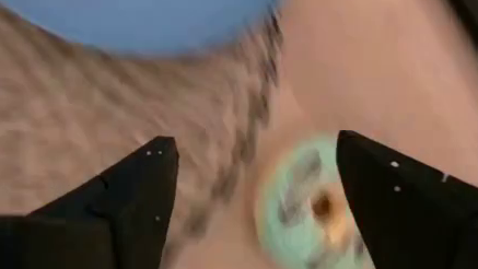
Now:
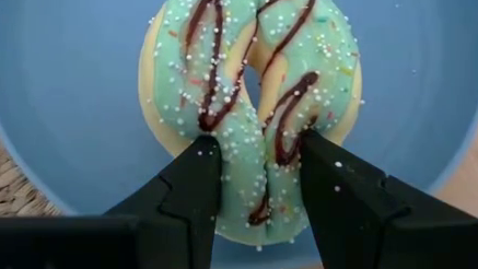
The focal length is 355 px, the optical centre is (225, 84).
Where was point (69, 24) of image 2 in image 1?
out of view
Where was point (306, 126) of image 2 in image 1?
moved
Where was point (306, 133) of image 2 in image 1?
on the gripper
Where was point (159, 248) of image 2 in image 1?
on the gripper
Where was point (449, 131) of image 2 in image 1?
out of view
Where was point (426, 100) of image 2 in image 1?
out of view
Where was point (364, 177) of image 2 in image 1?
on the gripper
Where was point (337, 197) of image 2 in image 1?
on the gripper
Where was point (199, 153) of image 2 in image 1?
on the gripper
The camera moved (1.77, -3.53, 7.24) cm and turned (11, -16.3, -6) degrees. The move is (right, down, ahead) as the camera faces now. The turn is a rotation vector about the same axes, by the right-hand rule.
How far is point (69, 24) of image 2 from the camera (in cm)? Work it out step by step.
Match in image 1: out of view, so can't triangulate
Estimated depth ~ 14.8 cm
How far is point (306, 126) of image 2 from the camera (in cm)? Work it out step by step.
Match in image 1: it moved, so can't triangulate
Estimated depth ~ 9.8 cm
